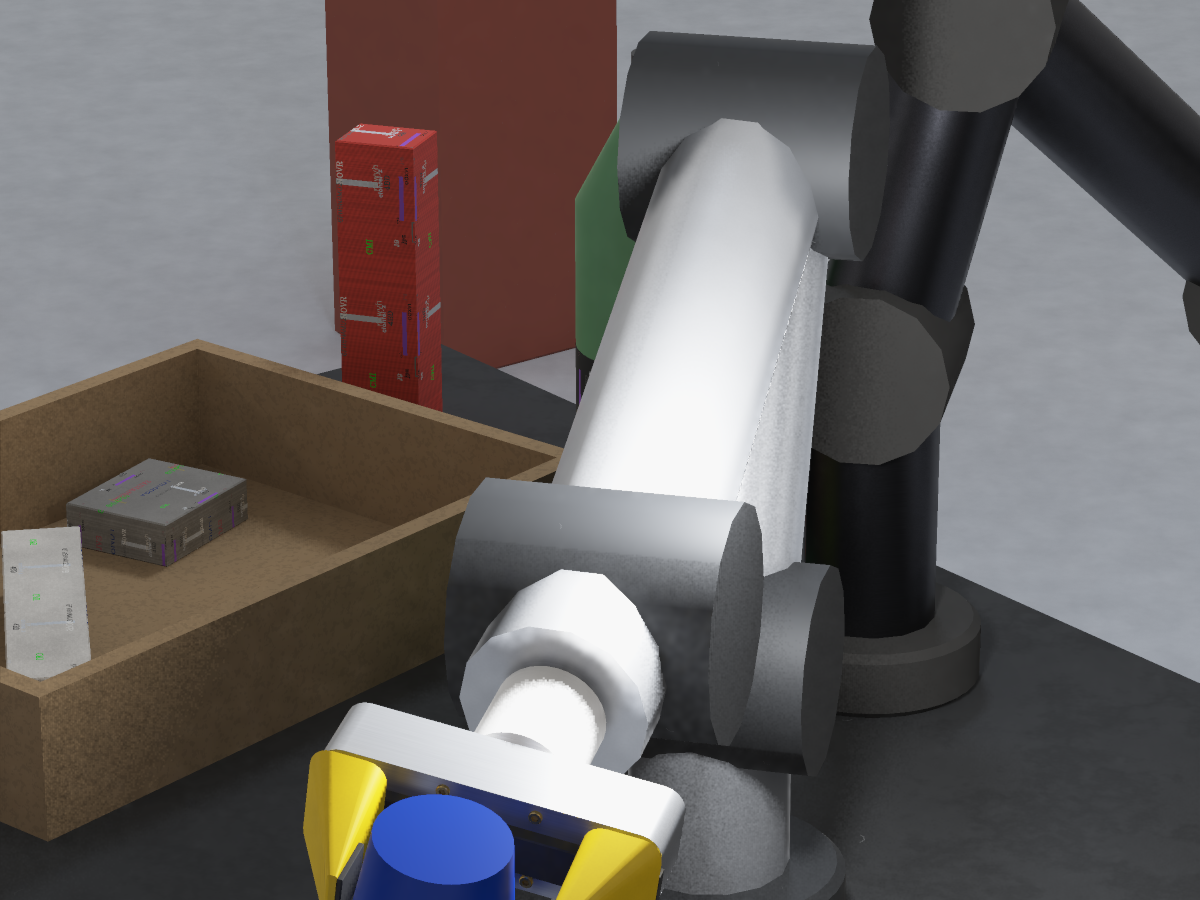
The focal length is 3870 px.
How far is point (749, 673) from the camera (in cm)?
149.7
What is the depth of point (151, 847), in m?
1.83
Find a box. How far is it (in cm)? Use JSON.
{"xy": [390, 262], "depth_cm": 225.1}
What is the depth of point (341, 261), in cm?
226.1
